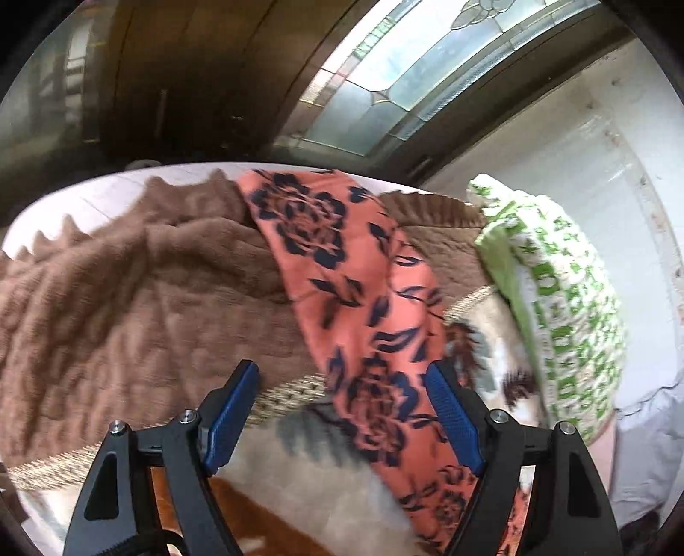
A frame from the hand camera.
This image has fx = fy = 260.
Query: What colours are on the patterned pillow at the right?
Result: green and white
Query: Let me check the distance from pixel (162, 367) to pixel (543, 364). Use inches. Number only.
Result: 18.4
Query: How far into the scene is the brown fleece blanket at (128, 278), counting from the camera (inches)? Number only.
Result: 3.7
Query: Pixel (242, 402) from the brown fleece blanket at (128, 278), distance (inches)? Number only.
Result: 3.1
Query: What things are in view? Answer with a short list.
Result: bed, blanket, floral cloth, pillow, window, gripper
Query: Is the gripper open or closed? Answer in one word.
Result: open
